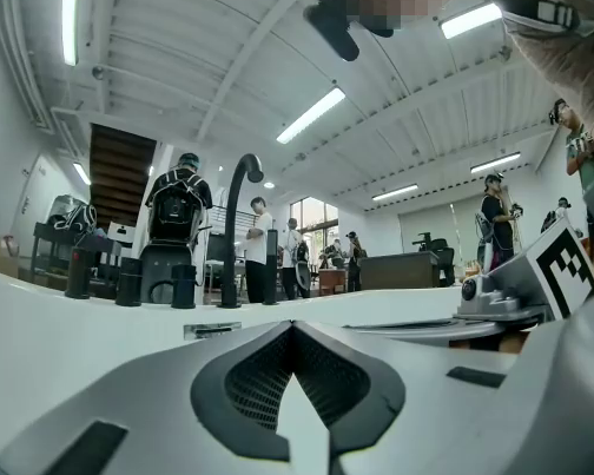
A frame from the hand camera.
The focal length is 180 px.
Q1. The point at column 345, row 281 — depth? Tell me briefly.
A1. About 14.1 feet.

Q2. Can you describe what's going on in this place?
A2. This is a wide-angle view of a bright, white room where several people are standing around, some wearing caps and backpacks. Desks and chairs are spread around the room. In the foreground are grey gripper parts and a white surface with black fixtures.

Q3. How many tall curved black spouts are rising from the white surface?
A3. Just one.

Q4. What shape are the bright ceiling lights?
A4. Long, thin rectangles.

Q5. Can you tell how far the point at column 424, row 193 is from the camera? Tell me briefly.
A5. About 14.9 feet from the camera.

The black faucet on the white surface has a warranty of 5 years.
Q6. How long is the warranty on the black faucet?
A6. The black faucet's warranty lasts 5 years.

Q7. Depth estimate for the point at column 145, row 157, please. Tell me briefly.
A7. The depth is 8.2 feet.

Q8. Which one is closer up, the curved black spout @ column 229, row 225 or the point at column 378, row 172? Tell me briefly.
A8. It looks like the curved black spout @ column 229, row 225 is nearer.

